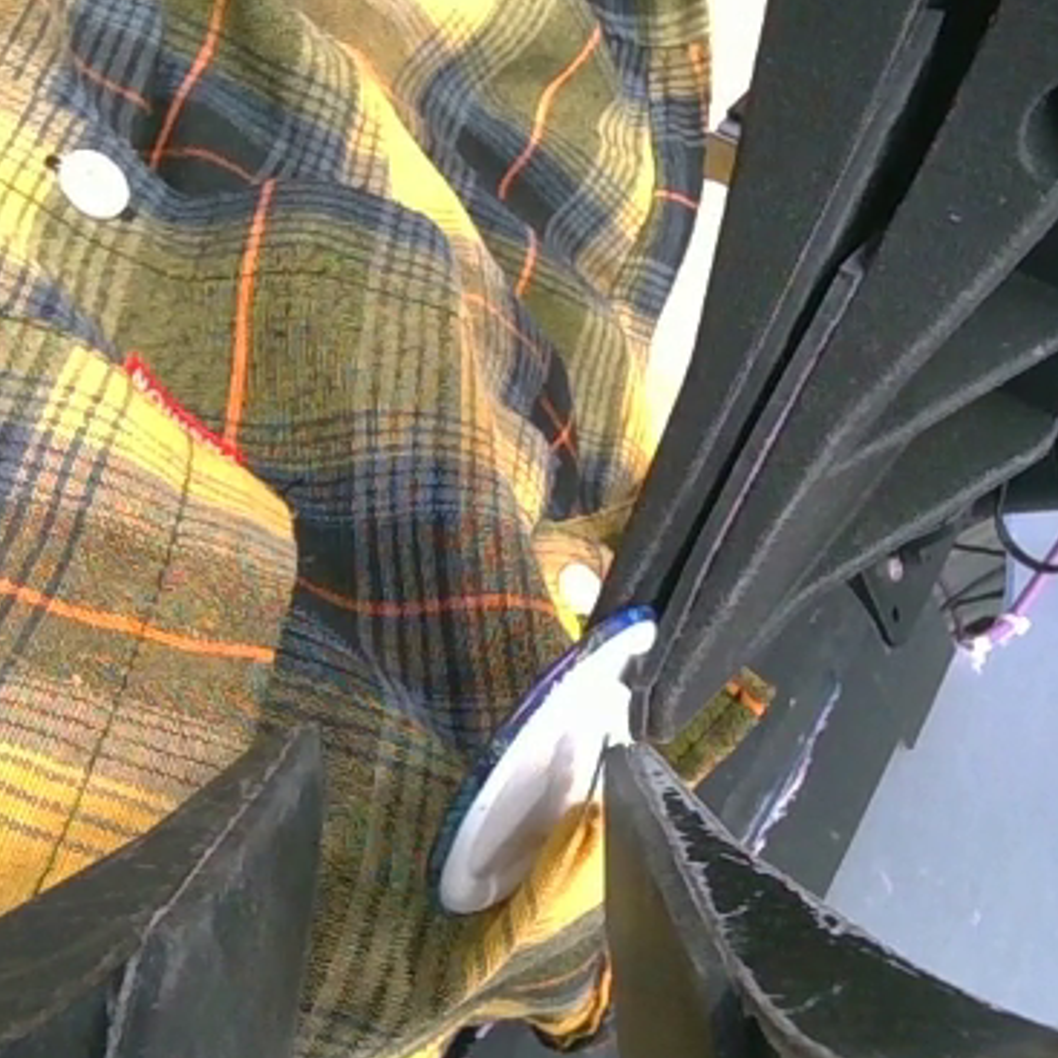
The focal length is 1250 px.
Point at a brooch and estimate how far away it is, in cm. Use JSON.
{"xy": [540, 768], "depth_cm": 13.7}
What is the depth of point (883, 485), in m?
0.170
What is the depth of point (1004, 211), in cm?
13.1
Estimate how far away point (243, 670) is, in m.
0.163
